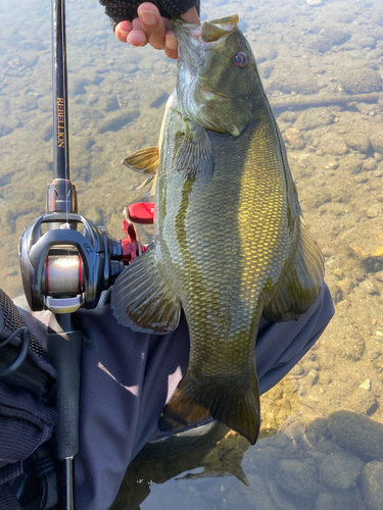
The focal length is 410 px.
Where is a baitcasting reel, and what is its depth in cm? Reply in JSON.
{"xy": [75, 253], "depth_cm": 34.5}
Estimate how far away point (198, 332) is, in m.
0.345
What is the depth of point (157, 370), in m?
0.378
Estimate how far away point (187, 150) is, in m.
0.372
